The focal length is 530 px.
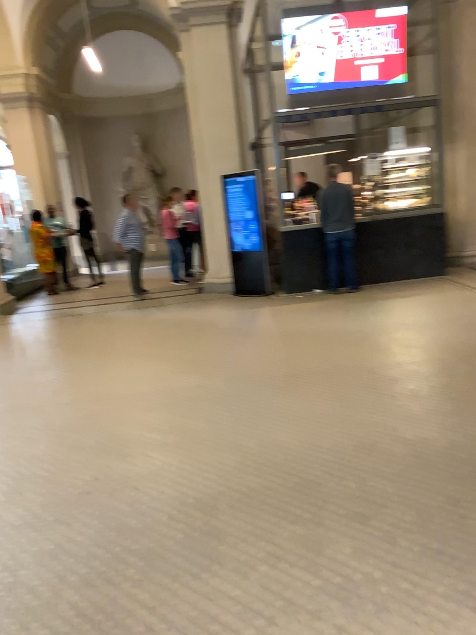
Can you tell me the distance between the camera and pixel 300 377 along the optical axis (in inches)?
166

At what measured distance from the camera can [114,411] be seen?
392 centimetres

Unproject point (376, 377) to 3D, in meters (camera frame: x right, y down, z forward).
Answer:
(1.06, 0.47, 4.06)

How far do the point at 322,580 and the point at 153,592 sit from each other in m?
0.65

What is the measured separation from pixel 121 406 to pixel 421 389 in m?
2.21

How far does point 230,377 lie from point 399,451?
5.80ft

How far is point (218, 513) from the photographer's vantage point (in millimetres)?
2516

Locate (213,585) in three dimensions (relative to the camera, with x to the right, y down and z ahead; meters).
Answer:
(-0.10, 1.05, 2.06)

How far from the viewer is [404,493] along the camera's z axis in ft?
8.27

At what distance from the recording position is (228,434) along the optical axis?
132 inches

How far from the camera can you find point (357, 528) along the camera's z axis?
7.55 ft

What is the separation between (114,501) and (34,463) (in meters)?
0.81

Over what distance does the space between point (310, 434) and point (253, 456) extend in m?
0.42

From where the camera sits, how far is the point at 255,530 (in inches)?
92.8

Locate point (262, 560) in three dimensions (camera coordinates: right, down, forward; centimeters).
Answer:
(10, 100, 216)

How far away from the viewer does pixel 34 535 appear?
2.50 meters

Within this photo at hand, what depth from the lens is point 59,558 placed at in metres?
2.31
